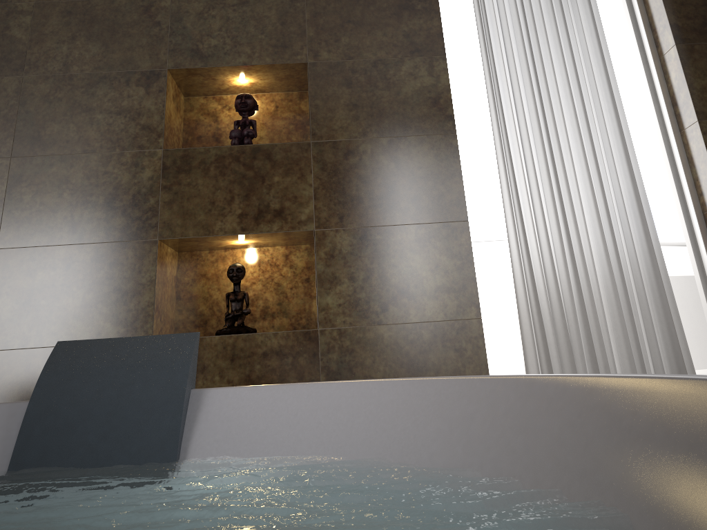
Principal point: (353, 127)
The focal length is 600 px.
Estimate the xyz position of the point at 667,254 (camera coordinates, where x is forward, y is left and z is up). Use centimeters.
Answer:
(262, -138, -56)

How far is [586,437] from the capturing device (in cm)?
72

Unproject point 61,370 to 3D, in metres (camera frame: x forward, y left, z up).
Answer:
(1.30, 0.64, -0.53)

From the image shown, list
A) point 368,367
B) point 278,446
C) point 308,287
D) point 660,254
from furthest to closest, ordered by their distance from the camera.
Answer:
point 308,287, point 660,254, point 368,367, point 278,446

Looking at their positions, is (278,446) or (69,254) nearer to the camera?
(278,446)

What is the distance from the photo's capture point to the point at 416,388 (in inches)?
41.8

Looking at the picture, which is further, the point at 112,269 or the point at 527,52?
the point at 527,52

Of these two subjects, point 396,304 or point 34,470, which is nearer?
point 34,470

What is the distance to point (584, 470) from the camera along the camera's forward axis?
2.27ft

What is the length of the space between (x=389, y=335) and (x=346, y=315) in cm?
17

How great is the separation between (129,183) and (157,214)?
0.17 meters

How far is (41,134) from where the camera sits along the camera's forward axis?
2.38 m

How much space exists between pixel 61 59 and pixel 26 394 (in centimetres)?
129

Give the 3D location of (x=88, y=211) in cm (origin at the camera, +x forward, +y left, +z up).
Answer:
(227, 101, -32)

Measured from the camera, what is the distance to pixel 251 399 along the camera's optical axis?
1240mm

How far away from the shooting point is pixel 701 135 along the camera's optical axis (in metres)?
2.43

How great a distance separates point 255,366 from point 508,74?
1.50 metres

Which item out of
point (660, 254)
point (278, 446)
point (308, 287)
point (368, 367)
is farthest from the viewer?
point (308, 287)

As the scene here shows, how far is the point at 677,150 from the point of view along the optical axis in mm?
2554

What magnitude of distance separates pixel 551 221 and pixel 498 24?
879 millimetres

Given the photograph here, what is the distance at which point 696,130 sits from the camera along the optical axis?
2.46 metres

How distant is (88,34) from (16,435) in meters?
1.73

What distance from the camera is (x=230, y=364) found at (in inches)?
81.9
